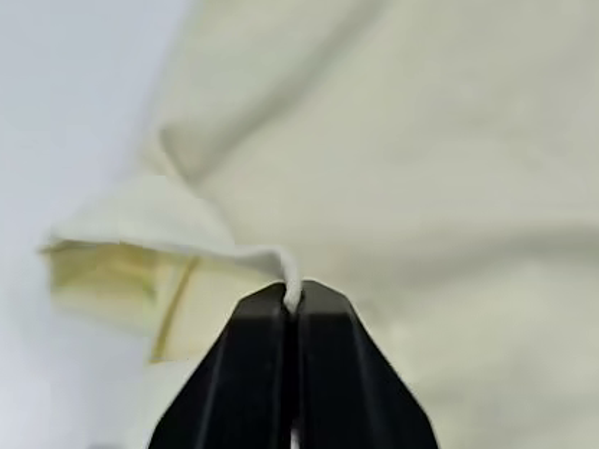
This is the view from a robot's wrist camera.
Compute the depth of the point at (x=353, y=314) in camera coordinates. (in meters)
roughly 0.075 m
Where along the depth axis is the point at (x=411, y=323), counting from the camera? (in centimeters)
roughly 15.9 cm
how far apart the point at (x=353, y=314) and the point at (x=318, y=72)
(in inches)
roughly 5.7 in
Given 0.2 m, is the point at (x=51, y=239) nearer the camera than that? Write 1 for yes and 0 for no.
1
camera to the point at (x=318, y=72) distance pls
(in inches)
roughly 7.8 in
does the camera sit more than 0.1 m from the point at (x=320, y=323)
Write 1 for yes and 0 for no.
0
